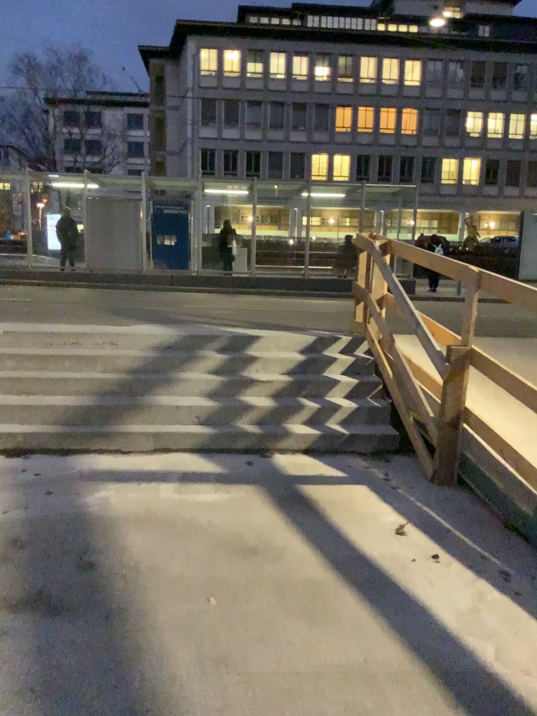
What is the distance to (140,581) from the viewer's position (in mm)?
2789

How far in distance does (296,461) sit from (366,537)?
135 cm

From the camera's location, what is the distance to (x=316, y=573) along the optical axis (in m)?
2.94

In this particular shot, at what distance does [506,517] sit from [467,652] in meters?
1.41

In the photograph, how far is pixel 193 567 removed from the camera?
294 centimetres

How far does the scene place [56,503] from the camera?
3.69m

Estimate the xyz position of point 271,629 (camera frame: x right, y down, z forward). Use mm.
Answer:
(16, 1155, 2449)

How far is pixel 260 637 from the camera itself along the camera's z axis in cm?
239

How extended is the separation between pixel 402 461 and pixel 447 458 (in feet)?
2.02

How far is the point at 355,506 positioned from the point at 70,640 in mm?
2020

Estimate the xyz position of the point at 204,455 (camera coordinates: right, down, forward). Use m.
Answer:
(-0.50, 0.84, 4.72)

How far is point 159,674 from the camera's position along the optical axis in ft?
7.04

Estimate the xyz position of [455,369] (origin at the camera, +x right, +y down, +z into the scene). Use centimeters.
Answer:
(128, 13, 402)

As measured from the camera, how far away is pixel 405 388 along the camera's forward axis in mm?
4887

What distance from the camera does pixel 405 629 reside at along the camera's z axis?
2.48 m

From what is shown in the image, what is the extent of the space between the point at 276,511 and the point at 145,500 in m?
0.85

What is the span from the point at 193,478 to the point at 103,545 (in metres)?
1.15

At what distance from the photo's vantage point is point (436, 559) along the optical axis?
123 inches
